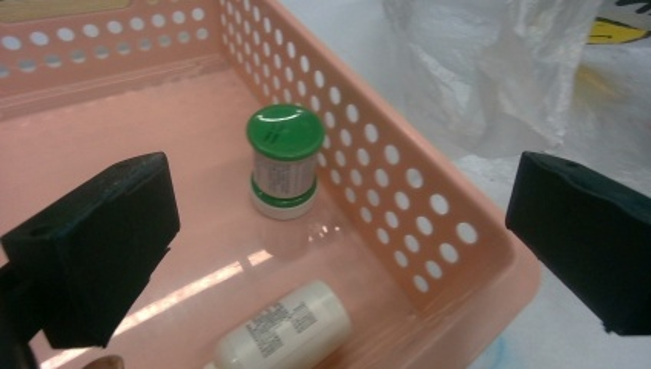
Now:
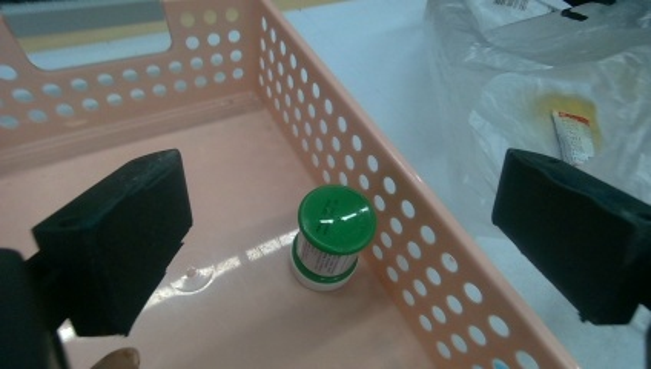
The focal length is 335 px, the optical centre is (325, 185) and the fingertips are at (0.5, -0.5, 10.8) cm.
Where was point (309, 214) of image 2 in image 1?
[255, 124]
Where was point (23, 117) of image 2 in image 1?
out of view
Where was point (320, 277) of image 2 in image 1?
[278, 201]
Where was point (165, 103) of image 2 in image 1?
[130, 64]
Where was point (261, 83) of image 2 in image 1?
[225, 42]
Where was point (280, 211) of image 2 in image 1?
[244, 152]
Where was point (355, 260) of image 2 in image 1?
[313, 182]
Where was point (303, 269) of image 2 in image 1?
[261, 195]
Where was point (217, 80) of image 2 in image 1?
[181, 40]
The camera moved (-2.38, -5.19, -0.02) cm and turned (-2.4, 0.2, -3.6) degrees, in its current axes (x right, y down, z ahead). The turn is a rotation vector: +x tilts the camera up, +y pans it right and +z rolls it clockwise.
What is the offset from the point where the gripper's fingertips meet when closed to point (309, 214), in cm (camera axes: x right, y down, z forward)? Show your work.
Match in image 1: (255, 124)
Lens distortion: small
With the camera's turn undone = (255, 124) rotated by (2.4, -0.2, 3.6) degrees = (258, 105)
Shift in y = 105 - 214 = -109 px
Pixels from centre = 105 - 185 = -80 px
Depth = (focal length × move down - pixels from centre × move ahead) / shift = (335 × (-5.19) - (-80) × (-0.02)) / (-109) = (-1738.65 - 1.6) / (-109) = -1740.25 / (-109) = 16.0 cm
Right of the camera = (x - centre x) × depth / focal length = (309 - 325) × 16.0 / 335 = -0.8 cm
Down from the camera = (y - centre y) × depth / focal length = (214 - 185) × 16.0 / 335 = 1.4 cm
From the fingertips = (right, down, depth) - fingertips = (-0.8, 1.4, 16.0) - (0.5, -0.5, 10.8) = (-1.3, 1.9, 5.2) cm
Between the fingers? no
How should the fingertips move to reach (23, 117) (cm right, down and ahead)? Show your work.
Match in image 1: out of view, so can't triangulate
Estimated depth ≈ 21.0 cm
Right of the camera ≈ -19.2 cm
Down from the camera ≈ -4.3 cm
From the fingertips = (right, down, depth) - fingertips = (-19.2, -4.3, 21.0) - (0.5, -0.5, 10.8) = (-19.7, -3.8, 10.2) cm
Between the fingers? no
